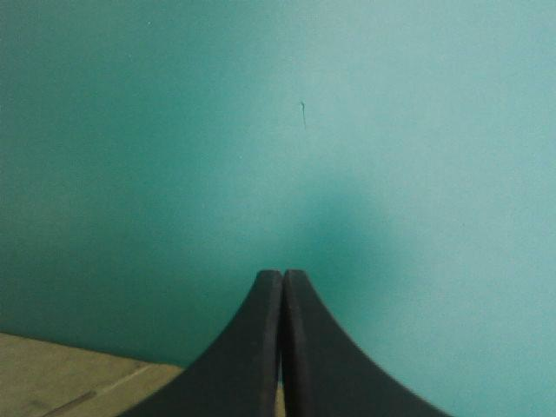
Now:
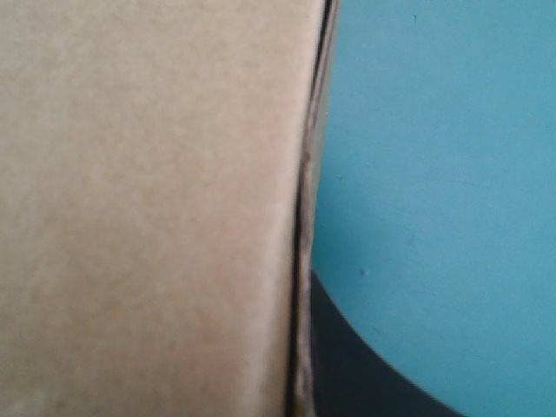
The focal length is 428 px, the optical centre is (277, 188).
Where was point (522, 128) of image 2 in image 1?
[433, 234]
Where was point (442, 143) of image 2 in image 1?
[343, 255]
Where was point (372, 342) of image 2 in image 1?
out of view
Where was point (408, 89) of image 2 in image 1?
[302, 193]
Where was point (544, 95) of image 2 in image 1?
[456, 194]
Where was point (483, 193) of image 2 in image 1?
[393, 312]
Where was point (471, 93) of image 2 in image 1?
[372, 195]
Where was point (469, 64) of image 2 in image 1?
[368, 161]
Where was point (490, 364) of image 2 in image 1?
out of view
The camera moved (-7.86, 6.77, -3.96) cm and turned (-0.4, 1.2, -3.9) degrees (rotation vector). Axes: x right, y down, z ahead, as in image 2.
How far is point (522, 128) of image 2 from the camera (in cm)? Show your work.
In image 1: (433, 234)
Lens distortion: small
With the camera's turn undone = (433, 234) rotated by (0.4, -1.2, 3.9) degrees = (419, 241)
Shift in y = 241 - 128 = 113 px
Pixels from centre = 241 - 188 = 53 px
Depth = (focal length * move down - pixels from centre * move ahead) / shift = (428 * 6.77 - 53 * (-3.96)) / 113 = (2897.56 - (-209.88)) / 113 = 3107.44 / 113 = 27.5 cm
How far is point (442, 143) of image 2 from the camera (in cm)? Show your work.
In image 1: (343, 255)
Lens distortion: small
With the camera's turn undone = (343, 255) rotated by (0.4, -1.2, 3.9) degrees = (329, 256)
Shift in x = 329 - 442 = -113 px
Pixels from centre = 329 - 277 = 52 px
Depth = (focal length * move right - pixels from centre * move ahead) / shift = (428 * (-7.86) - 52 * (-3.96)) / (-113) = (-3364.08 - (-205.92)) / (-113) = -3158.16 / (-113) = 27.9 cm
